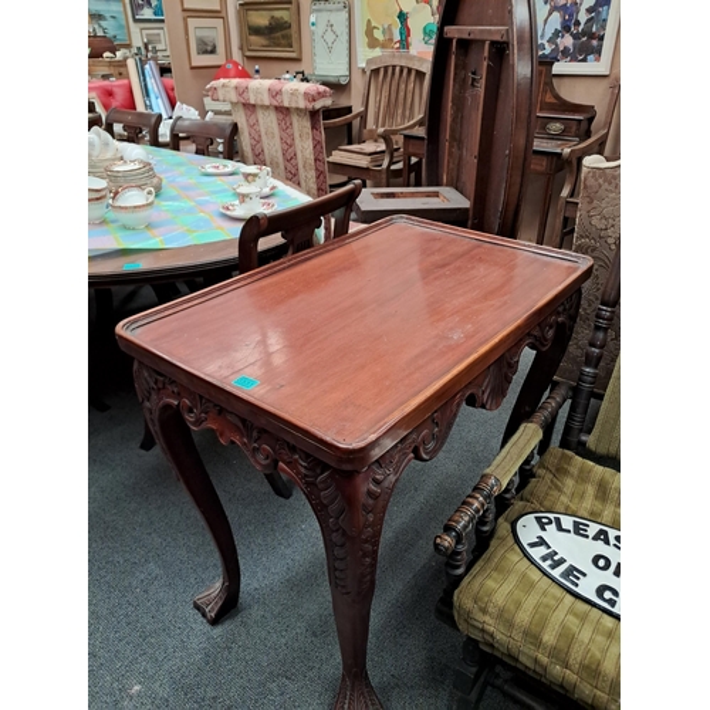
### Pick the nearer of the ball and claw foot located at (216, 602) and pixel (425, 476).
ball and claw foot located at (216, 602)

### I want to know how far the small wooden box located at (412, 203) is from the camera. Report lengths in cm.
197

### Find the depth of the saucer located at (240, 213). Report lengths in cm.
202

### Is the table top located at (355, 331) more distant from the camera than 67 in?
no

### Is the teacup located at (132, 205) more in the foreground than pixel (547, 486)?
no

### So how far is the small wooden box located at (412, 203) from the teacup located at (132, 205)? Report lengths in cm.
71

